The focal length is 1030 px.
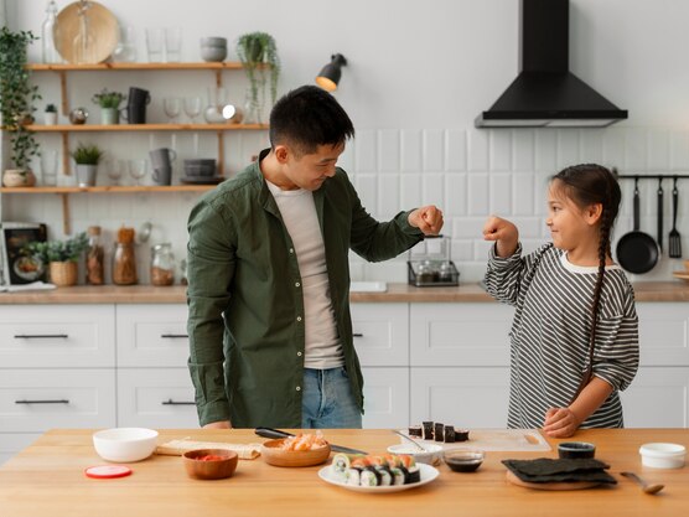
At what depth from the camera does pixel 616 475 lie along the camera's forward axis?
1.93 meters

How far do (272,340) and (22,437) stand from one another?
2062 millimetres

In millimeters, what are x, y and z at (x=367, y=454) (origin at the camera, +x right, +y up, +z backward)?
(46, -392, -2068)

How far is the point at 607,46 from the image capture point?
15.7 ft

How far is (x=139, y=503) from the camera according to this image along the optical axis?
5.81 ft

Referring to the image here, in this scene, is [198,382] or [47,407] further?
[47,407]

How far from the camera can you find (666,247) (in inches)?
190

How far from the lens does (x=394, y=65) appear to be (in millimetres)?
4812

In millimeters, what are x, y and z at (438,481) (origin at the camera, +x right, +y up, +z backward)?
(172, -410, -1900)

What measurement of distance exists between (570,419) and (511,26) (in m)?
2.95

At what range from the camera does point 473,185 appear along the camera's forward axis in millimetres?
4827

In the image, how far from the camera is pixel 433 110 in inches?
190

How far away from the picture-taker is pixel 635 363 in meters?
2.33

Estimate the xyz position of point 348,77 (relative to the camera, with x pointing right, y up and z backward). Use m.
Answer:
(0.02, 0.84, -4.81)

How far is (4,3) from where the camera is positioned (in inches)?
188

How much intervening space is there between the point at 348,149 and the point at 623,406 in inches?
66.8

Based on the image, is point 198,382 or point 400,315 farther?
point 400,315

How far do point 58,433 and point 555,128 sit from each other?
10.3 ft

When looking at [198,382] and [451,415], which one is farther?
[451,415]

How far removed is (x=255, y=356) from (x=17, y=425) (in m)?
2.01

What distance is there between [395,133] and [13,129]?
68.7 inches
